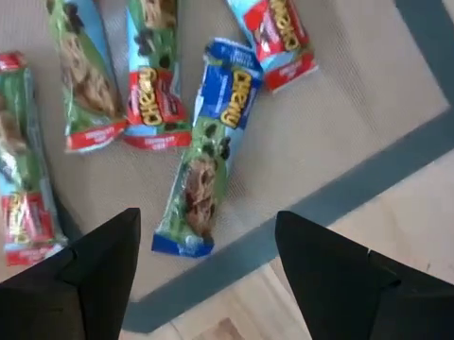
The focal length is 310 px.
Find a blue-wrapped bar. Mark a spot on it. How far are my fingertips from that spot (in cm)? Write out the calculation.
Where the fingertips would meet: at (215, 226), depth ≈ 11.0 cm
Blue-wrapped bar: at (213, 142), depth ≈ 19.3 cm
Ahead = object depth − fingertip depth = 19.3 − 11.0 = 8.3 cm
Right of the fingertips ≈ 0.7 cm
Down from the fingertips ≈ -3.9 cm
Distance = √(ahead² + right² + down²) = √(8.3² + 0.7² + (-3.9)²) = 9.2 cm
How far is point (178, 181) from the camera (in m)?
0.203
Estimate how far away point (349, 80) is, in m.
0.207
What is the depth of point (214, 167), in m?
0.196
